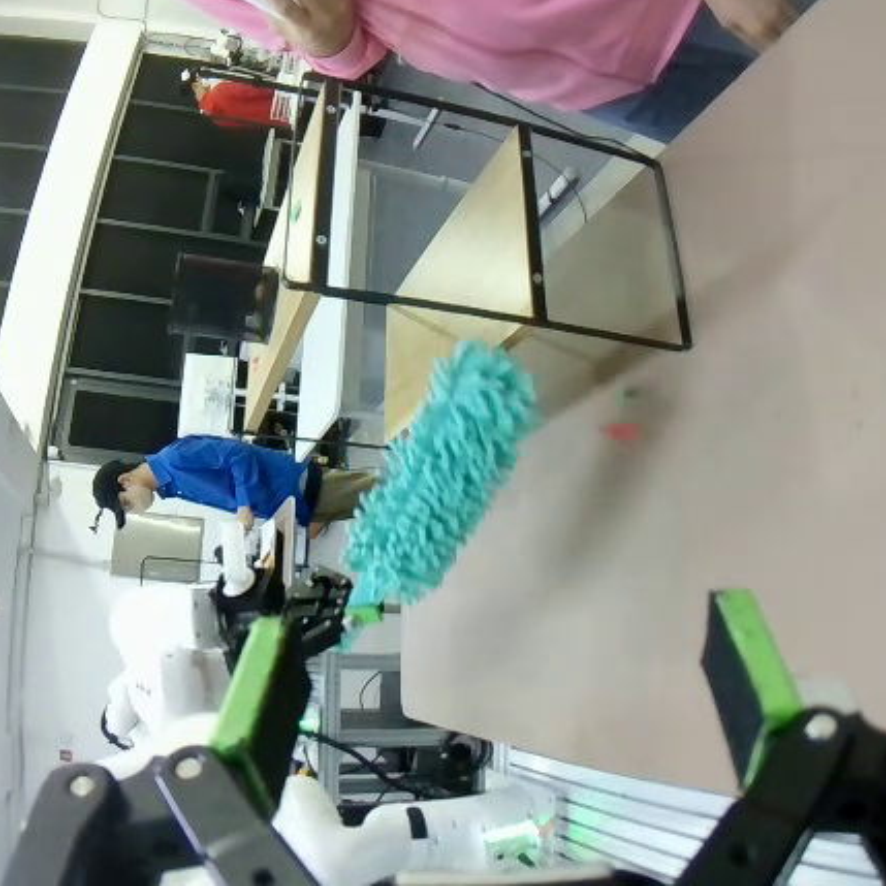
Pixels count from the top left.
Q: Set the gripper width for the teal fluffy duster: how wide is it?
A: 9.1 centimeters.
